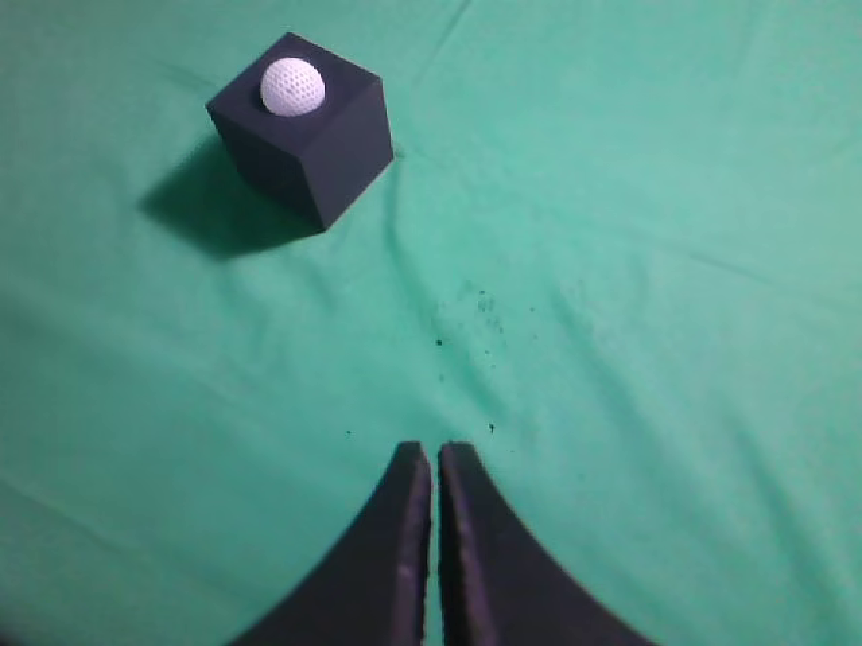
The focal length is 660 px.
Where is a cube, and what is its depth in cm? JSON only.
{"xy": [322, 148], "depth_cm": 41.7}
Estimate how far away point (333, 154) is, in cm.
43.0
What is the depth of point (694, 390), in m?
0.406
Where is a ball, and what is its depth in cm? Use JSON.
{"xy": [292, 86], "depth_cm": 41.2}
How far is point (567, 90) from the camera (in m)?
0.531
